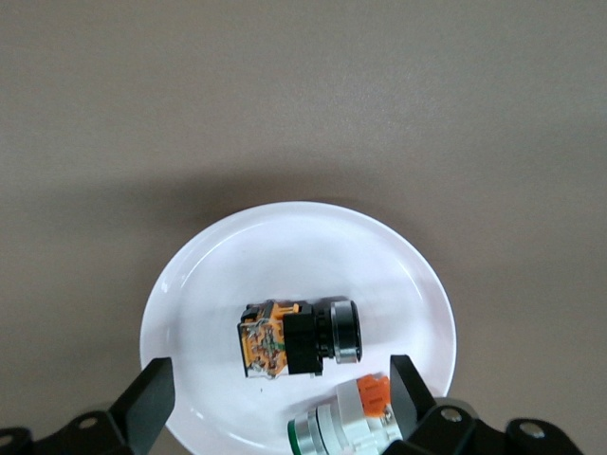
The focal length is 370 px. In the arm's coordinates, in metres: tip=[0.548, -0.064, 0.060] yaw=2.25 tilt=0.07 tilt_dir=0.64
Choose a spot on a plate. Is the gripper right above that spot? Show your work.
Plate: pixel (285, 251)
Spot straight below the gripper: (285, 321)
Offset right in the picture ≈ -0.001 m
Offset up in the picture ≈ 0.035 m
Picture right, in the arm's axes = (cos(yaw), sin(yaw)) = (cos(2.25), sin(2.25)) = (-0.628, 0.778)
Picture up, in the arm's axes = (-sin(yaw), cos(yaw)) = (-0.778, -0.628)
Move = offset right · picture right + offset up · picture up = -0.001 · (-0.628, 0.778) + 0.035 · (-0.778, -0.628) = (-0.027, -0.023) m
Goal = tip + move = (0.548, -0.064) + (-0.027, -0.023) = (0.521, -0.087) m
Distance to move = √((-0.027)² + (-0.023)²) = 0.035 m
Lined up (within 0.02 m)? 0.035 ≥ 0.02, so no
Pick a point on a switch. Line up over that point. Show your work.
Switch: pixel (299, 337)
Spot straight below the gripper: (285, 321)
Offset right in the picture ≈ 0.007 m
Offset up in the picture ≈ -0.007 m
Picture right, in the arm's axes = (cos(yaw), sin(yaw)) = (cos(2.25), sin(2.25)) = (-0.628, 0.778)
Picture up, in the arm's axes = (-sin(yaw), cos(yaw)) = (-0.778, -0.628)
Move = offset right · picture right + offset up · picture up = 0.007 · (-0.628, 0.778) + (-0.007) · (-0.778, -0.628) = (0.001, 0.010) m
Goal = tip + move = (0.548, -0.064) + (0.001, 0.010) = (0.549, -0.054) m
Distance to move = √(0.001² + 0.010²) = 0.010 m
Already lined up (within 0.02 m)? 0.010 < 0.02, so yes
